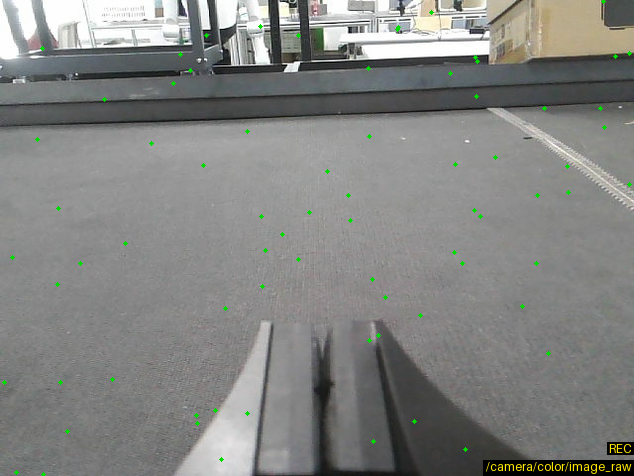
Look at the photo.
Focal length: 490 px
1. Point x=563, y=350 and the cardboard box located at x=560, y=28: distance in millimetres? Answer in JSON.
{"answer_mm": 691}
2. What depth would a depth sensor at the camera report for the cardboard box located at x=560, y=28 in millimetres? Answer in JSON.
{"answer_mm": 818}
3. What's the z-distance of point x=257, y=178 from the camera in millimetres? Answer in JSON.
{"answer_mm": 619}
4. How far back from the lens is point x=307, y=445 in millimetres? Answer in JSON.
{"answer_mm": 77}
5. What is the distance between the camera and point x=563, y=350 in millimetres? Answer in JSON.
{"answer_mm": 310}
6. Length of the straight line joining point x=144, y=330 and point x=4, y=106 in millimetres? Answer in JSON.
{"answer_mm": 769}
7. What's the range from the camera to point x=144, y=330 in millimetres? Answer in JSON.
{"answer_mm": 345}
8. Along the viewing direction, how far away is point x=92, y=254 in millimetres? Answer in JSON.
{"answer_mm": 453}
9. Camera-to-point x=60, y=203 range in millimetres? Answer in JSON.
{"answer_mm": 569}
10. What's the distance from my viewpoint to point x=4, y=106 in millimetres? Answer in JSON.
{"answer_mm": 900}
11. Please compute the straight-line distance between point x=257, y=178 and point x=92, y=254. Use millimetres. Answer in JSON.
{"answer_mm": 228}
